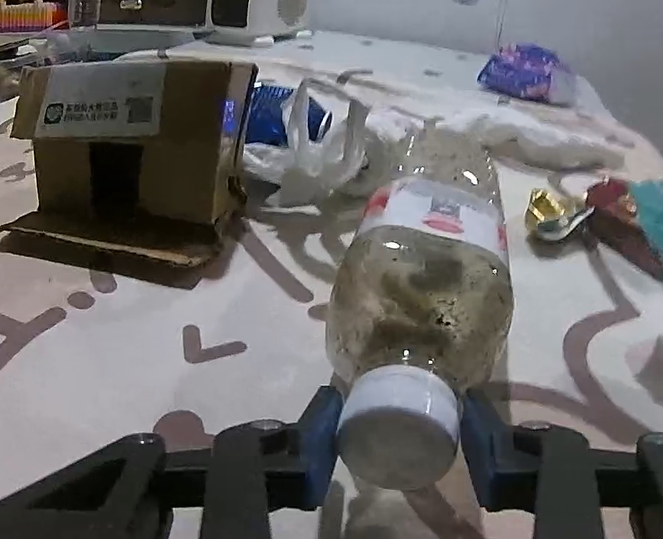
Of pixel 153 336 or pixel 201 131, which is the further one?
pixel 201 131

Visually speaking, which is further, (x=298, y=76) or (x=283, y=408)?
(x=298, y=76)

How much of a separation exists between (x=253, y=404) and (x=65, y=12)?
3.785 ft

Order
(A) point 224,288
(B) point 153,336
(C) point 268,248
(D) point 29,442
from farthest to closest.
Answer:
(C) point 268,248
(A) point 224,288
(B) point 153,336
(D) point 29,442

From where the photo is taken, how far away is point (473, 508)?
0.515 feet

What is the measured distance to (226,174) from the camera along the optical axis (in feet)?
0.931

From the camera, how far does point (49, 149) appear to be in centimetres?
29.1

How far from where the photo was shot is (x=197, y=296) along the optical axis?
0.250 meters

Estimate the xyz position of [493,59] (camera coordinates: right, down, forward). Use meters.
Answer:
(0.220, -0.293, 0.733)

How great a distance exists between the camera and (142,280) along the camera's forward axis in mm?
257

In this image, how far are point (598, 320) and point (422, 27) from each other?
39.98 inches

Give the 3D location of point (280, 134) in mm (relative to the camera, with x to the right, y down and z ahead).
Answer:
(-31, -81, 336)

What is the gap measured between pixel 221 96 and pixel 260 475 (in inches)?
8.45

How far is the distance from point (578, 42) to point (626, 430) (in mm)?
1062

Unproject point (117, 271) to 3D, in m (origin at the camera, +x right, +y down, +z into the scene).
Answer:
(-0.104, 0.001, 0.263)

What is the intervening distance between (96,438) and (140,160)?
156 millimetres

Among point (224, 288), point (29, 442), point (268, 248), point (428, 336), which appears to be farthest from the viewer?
point (268, 248)

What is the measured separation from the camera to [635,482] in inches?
3.27

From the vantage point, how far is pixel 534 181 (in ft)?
1.331

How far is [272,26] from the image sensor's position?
91.0cm

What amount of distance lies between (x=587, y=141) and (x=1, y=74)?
35.18 inches

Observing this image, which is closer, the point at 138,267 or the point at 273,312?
the point at 273,312

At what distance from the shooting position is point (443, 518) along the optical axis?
154 millimetres
